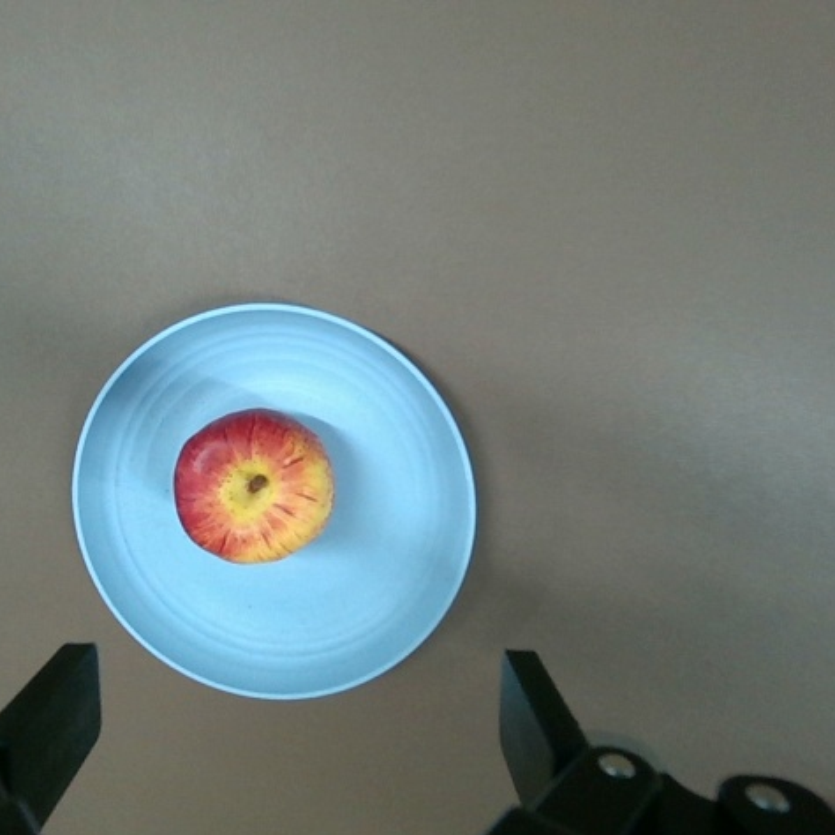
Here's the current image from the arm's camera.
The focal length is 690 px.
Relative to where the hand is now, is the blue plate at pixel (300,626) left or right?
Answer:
left
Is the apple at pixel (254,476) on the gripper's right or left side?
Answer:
left
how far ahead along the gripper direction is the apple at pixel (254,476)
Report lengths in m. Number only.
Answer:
0.130
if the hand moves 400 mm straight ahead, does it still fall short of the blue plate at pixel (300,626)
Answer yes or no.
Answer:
No.
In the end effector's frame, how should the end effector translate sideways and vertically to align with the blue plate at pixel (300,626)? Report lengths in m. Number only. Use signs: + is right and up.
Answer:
-0.013, -0.057
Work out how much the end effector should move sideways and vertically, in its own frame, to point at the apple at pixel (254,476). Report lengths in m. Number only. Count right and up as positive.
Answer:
-0.028, 0.031
